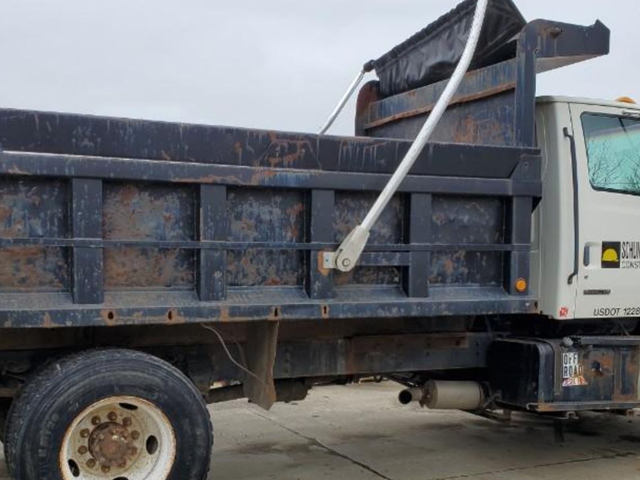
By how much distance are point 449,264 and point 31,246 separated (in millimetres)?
2542

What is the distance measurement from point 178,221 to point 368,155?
4.00ft

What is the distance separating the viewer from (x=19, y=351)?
4580mm

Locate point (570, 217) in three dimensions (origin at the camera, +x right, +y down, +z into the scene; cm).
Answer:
(169, -15, 559)

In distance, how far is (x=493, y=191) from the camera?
5.31 meters

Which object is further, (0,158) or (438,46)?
(438,46)

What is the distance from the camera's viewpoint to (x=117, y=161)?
4268 millimetres

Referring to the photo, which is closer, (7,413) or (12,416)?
(12,416)

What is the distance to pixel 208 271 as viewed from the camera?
4511mm

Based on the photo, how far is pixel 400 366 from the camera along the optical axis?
5533mm

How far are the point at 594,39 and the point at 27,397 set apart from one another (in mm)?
4254

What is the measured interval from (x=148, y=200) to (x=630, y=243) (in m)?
3.46

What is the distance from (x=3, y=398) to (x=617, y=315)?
4.28 metres

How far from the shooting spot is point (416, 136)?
6.26 meters

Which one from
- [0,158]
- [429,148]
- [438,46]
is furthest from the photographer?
[438,46]

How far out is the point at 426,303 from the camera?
200 inches

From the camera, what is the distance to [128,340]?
15.6ft

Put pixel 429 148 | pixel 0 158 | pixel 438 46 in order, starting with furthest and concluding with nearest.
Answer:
1. pixel 438 46
2. pixel 429 148
3. pixel 0 158

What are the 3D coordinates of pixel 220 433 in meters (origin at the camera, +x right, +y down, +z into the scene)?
(-0.87, 1.70, 7.13)

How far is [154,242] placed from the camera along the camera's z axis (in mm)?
4398

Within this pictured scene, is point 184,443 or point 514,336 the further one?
point 514,336

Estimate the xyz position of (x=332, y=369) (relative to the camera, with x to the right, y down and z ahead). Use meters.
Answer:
(0.08, 0.85, 5.33)

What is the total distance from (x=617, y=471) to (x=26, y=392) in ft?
13.9
